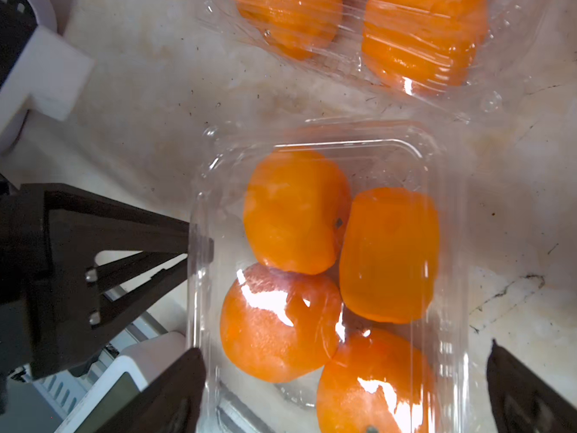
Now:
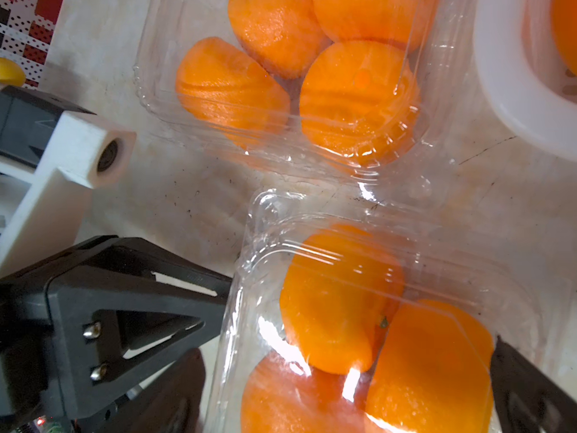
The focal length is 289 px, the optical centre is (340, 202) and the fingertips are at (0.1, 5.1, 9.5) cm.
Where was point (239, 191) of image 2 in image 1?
[269, 106]
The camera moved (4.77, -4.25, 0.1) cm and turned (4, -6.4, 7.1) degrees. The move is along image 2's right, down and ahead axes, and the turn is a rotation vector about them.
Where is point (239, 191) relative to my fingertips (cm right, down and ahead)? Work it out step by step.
Match in image 1: (269, 106)
Lens distortion: small
With the camera's turn undone = (269, 106) rotated by (-4, 6.4, -7.1) degrees = (294, 137)
Shift in x = 294 - 239 = 55 px
Pixels from centre = 294 - 340 = -46 px
Depth = (focal length * move right - pixels from centre * move ahead) / shift = (289 * 4.77 - (-46) * 0.1) / 55 = (1378.53 - (-4.6)) / 55 = 1383.13 / 55 = 25.1 cm
Right of the camera = (x - centre x) * depth / focal length = (239 - 340) * 25.1 / 289 = -8.8 cm
Down from the camera = (y - centre y) * depth / focal length = (191 - 202) * 25.1 / 289 = -1.0 cm
Offset = (right, down, depth) - fingertips = (-8.8, -1.0, 25.1) - (0.1, 5.1, 9.5) = (-8.9, -6.1, 15.6) cm
If I closed now, would that point be between the fingertips? no
